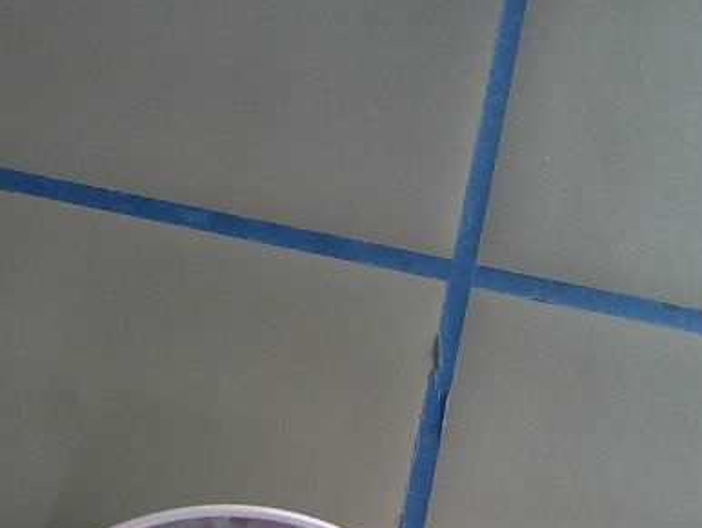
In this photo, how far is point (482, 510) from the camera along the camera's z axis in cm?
37.1

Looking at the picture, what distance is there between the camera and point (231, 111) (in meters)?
0.383

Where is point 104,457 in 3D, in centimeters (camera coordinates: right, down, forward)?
(-11.0, 8.7, 37.0)

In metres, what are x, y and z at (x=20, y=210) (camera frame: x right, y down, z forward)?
(-0.153, -0.025, 0.378)

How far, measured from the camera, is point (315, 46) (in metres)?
0.385

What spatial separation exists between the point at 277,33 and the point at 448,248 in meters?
0.126

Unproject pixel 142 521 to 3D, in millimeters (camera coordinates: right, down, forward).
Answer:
(-68, 84, 272)

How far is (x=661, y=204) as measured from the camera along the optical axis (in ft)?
1.252

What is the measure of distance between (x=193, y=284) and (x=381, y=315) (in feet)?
0.279

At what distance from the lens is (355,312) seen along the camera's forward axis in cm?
37.6

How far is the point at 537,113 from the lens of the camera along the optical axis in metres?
0.384

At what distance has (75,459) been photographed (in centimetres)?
37.0

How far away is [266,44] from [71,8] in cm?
9.6

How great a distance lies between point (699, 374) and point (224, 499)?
8.27 inches

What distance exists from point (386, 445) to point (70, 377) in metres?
0.144

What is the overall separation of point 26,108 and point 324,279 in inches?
6.39

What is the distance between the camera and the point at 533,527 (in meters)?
0.371

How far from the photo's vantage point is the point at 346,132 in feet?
1.255
